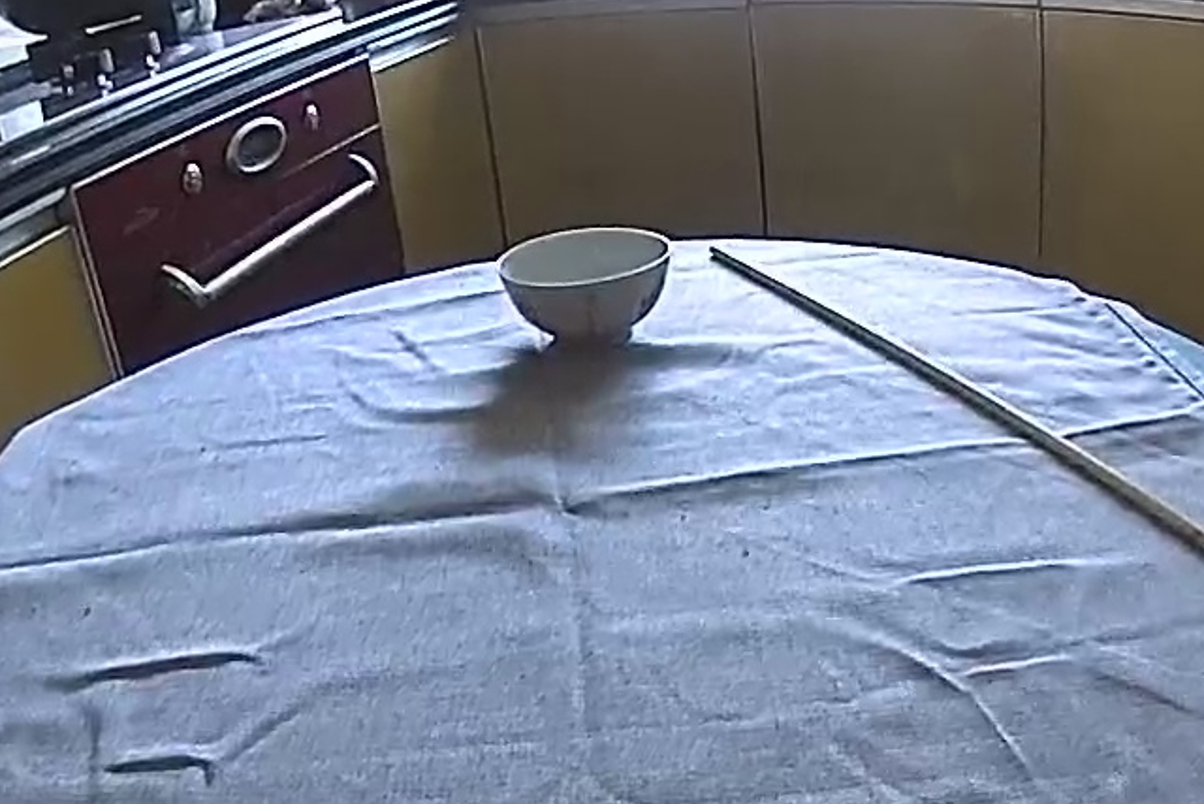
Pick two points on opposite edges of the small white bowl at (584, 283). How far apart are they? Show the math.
Real span ≈ 10.2 cm
Edges: (503, 284), (663, 284)
Span in pixels = 663 − 503 = 160 px
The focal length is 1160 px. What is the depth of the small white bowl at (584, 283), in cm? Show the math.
Distance from the camera = focal length × real span ÷ span in pixels = 1160 × 10.2 ÷ 160 = 74.0 cm
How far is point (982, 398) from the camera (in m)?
0.62
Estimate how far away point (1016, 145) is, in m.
1.47
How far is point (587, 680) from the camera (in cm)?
47.0
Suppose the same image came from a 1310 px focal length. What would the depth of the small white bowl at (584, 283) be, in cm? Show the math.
Distance from the camera = focal length × real span ÷ span in pixels = 1310 × 10.2 ÷ 160 = 83.5 cm
